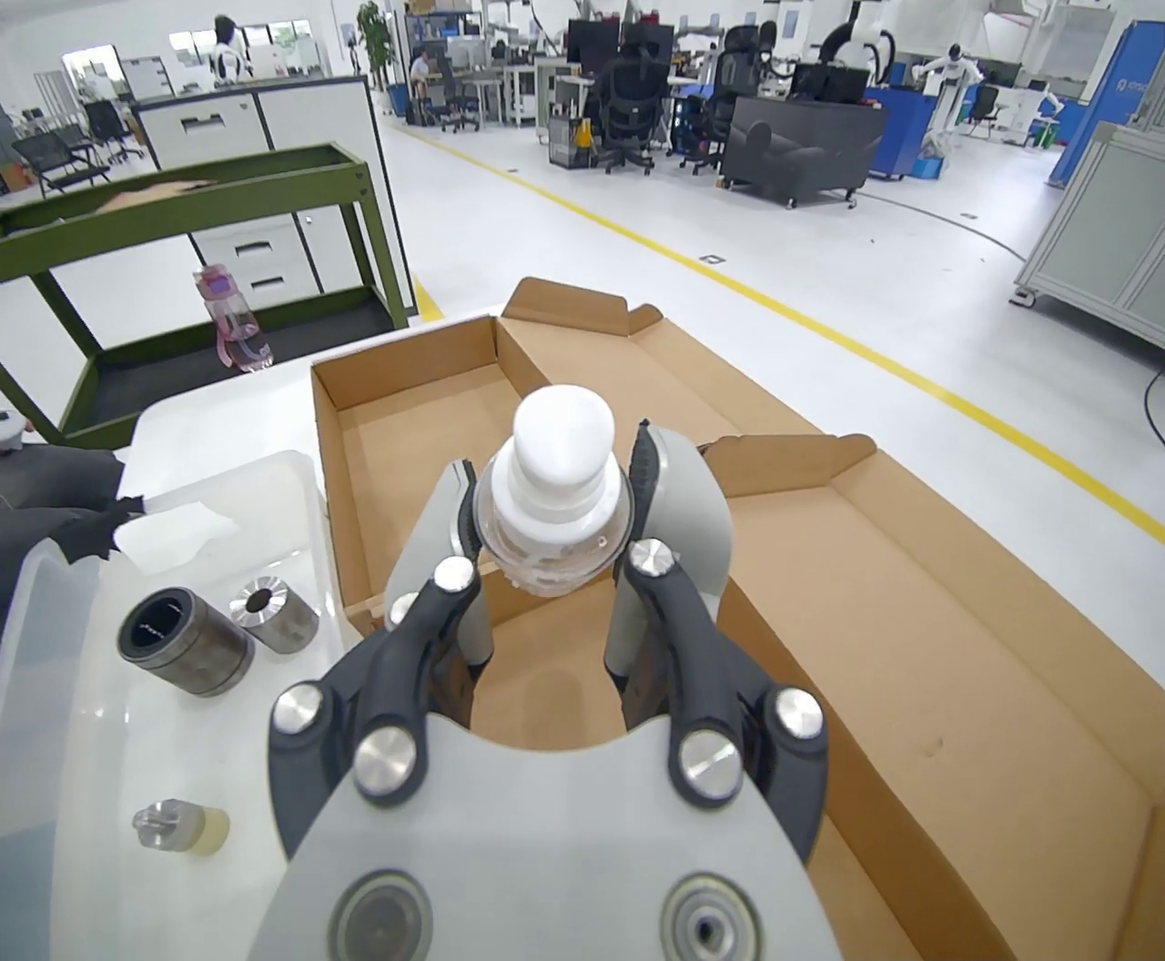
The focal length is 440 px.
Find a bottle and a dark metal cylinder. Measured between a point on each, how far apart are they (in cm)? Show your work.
Bottle: pixel (244, 348), depth ≈ 90.9 cm
Dark metal cylinder: pixel (171, 635), depth ≈ 25.9 cm
Gap across the image ≈ 56.6 cm
Depth gap = 90.9 − 25.9 = 65.0 cm
Straight-line distance = √(gap across the image² + depth gap²) = √(56.6² + 65.0²) = 86.2 cm
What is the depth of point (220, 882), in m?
0.224
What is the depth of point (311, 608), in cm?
34.4
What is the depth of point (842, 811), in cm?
22.3
